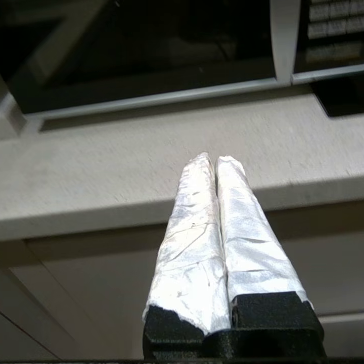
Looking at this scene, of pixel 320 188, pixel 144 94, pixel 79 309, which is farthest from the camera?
pixel 79 309

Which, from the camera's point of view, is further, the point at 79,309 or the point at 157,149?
the point at 79,309

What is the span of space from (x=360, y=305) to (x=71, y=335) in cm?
57.3

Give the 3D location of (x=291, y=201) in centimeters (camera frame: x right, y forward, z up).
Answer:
(12.2, 36.8, -2.2)

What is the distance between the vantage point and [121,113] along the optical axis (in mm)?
517

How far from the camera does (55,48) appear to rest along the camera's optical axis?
417 mm

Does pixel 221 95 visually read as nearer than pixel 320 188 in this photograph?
No

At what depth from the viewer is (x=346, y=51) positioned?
1.358 feet

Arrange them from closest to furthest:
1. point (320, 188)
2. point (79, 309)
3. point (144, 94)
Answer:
point (320, 188) < point (144, 94) < point (79, 309)

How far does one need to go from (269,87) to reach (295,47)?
58 mm

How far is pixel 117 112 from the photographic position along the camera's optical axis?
1.704 feet

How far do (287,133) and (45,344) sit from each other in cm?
56.3

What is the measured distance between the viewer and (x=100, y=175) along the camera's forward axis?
1.370 ft

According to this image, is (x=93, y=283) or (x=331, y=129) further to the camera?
(x=93, y=283)

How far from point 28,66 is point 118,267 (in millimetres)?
305

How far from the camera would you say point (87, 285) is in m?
0.533

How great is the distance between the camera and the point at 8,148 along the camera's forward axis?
0.500 metres

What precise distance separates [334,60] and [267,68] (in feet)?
0.281

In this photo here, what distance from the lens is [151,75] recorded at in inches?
17.28

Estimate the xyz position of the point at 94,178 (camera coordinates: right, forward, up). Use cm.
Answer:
(-11.0, 41.5, 0.4)

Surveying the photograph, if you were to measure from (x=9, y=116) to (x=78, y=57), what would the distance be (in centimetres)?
16.3

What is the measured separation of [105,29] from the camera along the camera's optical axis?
40.0cm

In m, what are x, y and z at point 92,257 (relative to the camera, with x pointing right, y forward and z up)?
(-0.129, 0.474, -0.109)
